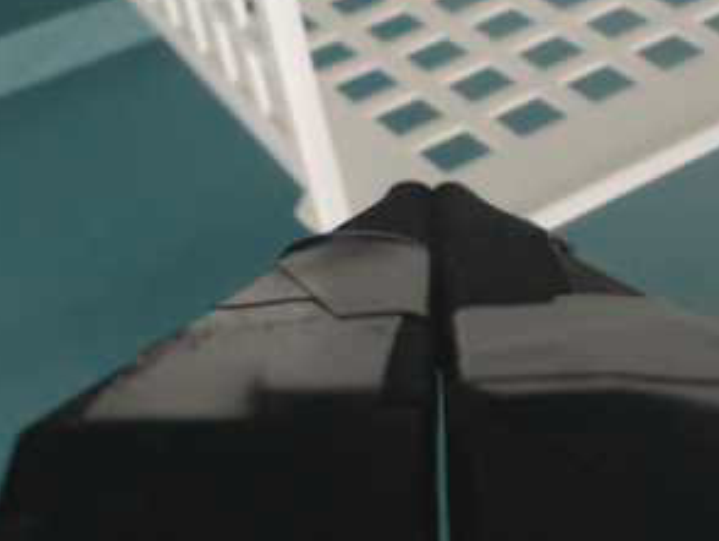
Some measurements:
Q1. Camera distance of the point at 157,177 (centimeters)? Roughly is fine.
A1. 36cm from the camera.

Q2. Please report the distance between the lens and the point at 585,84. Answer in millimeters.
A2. About 289mm.

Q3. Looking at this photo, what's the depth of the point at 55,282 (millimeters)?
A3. 355mm from the camera.

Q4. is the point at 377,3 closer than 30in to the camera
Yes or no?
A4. Yes.

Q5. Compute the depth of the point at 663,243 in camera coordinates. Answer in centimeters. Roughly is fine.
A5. 44cm or so.

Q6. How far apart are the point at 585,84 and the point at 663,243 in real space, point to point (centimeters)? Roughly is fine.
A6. Straight line: 16cm.

